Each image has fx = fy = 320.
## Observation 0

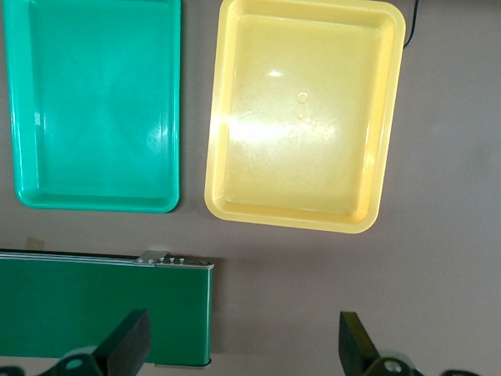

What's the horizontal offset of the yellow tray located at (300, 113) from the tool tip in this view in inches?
That's 2.5 in right.

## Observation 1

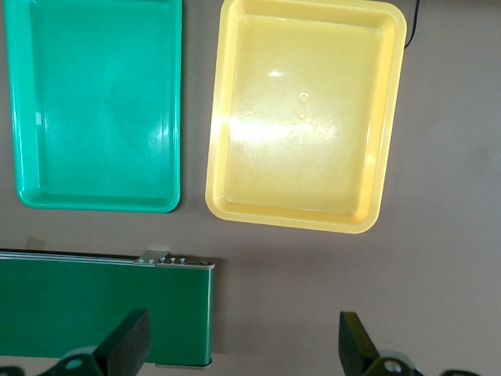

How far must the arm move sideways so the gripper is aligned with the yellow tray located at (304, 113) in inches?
It comes to 2.7 in right.

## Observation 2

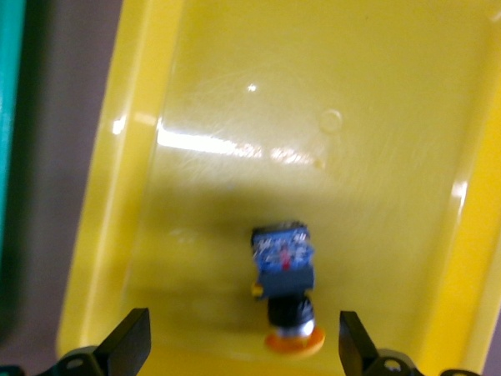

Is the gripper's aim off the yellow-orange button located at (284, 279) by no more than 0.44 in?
no

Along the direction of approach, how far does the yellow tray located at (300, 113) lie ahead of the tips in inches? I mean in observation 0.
13.8 in forward.

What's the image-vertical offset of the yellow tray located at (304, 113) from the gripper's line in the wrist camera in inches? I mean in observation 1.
6.1 in up relative to the gripper axis.

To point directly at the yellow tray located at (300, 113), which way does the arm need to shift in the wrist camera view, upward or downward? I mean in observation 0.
Direction: up.

